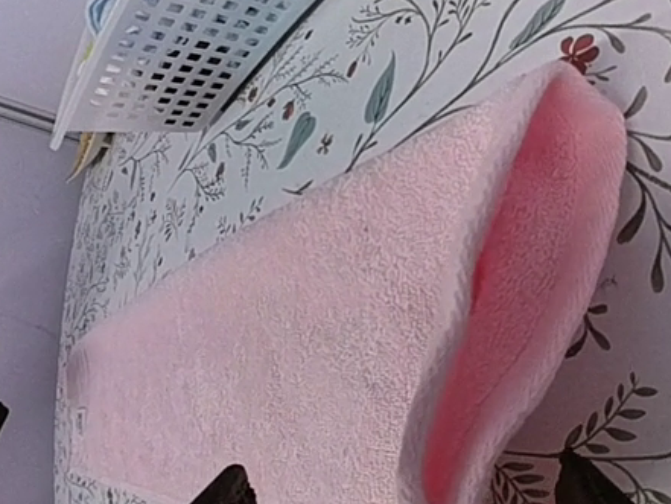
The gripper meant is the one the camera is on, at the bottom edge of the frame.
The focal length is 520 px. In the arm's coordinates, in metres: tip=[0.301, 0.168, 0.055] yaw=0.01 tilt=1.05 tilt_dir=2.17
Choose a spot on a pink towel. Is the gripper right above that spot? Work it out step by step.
Pink towel: pixel (358, 349)
Where the gripper would land: (538, 462)
Gap right in the image ≈ -0.062 m
Gap up in the image ≈ 0.039 m
Image right, in the arm's axes = (cos(yaw), sin(yaw)) = (cos(0.01), sin(0.01)) = (1.000, 0.010)
Image up, in the arm's axes = (-sin(yaw), cos(yaw)) = (-0.010, 1.000)
Move = gap right × image right + gap up × image up = -0.062 × (1.000, 0.010) + 0.039 × (-0.010, 1.000) = (-0.062, 0.038) m
Target = tip + move = (0.301, 0.168) + (-0.062, 0.038) = (0.239, 0.206) m
Length of the move = √((-0.062)² + 0.038²) = 0.073 m
Lined up (within 0.02 m)? 0.073 ≥ 0.02, so no
